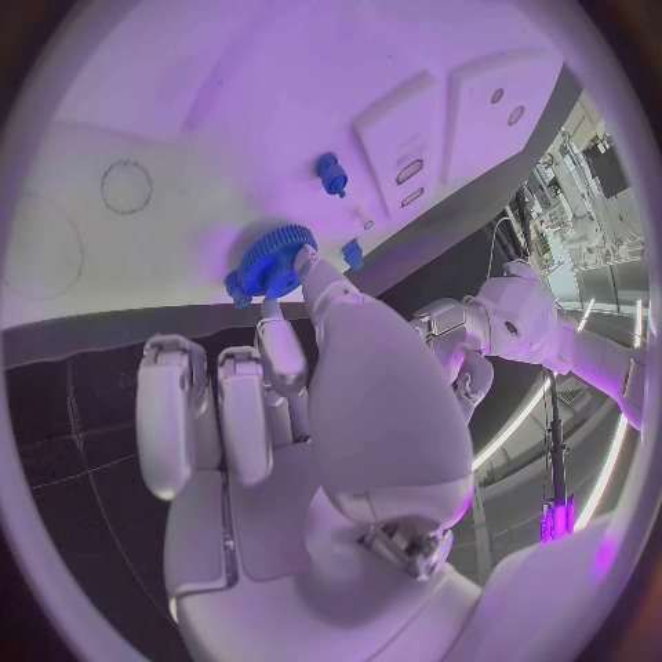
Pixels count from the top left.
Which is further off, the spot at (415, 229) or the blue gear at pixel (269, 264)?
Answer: spot at (415, 229)
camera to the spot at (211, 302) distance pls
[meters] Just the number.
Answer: 0.159
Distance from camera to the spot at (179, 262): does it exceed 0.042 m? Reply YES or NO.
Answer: YES
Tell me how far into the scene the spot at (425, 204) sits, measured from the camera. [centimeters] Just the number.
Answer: 17.9
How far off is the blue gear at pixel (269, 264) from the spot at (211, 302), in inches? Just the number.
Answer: 3.2
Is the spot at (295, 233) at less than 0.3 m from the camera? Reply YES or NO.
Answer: YES
